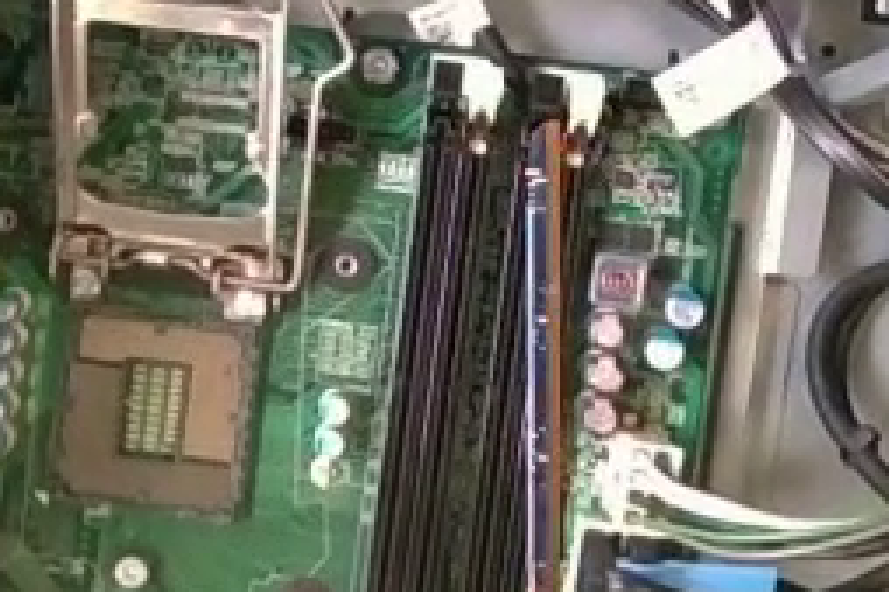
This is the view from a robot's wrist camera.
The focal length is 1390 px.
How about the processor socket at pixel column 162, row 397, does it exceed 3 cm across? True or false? True.
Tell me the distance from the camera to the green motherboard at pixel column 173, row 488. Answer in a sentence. I'd estimate 30.2 cm.
